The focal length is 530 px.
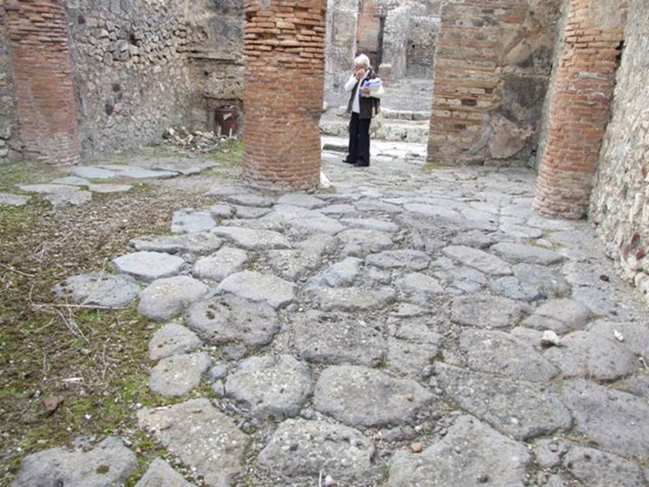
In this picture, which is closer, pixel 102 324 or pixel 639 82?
pixel 102 324

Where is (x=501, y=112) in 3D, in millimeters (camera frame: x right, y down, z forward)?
(2653, -1960, 7898)

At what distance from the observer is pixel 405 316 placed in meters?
3.08

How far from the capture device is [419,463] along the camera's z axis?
1955mm

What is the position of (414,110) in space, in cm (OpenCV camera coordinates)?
(242, -360, 1423)

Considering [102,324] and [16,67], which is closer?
[102,324]

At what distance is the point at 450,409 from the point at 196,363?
1182mm

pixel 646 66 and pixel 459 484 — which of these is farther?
pixel 646 66

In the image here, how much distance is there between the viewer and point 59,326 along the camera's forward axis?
270cm

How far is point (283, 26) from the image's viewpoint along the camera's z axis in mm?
5012

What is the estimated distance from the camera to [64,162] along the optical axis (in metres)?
6.20

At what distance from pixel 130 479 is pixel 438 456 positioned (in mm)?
1112

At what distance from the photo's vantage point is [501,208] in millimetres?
5586

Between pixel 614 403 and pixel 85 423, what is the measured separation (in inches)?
89.3

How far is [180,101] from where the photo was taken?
29.6 feet

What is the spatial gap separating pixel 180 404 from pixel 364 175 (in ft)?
17.1

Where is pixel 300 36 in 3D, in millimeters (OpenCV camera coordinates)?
(-235, -1991, 5074)

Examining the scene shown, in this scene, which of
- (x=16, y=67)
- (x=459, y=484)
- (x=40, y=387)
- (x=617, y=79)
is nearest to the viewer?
(x=459, y=484)

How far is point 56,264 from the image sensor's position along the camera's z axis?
3.44 m

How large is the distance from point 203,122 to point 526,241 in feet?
21.7

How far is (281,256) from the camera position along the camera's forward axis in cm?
378

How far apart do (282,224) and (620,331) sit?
2.62 meters

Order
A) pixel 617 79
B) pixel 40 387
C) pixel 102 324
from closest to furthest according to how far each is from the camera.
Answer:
pixel 40 387
pixel 102 324
pixel 617 79
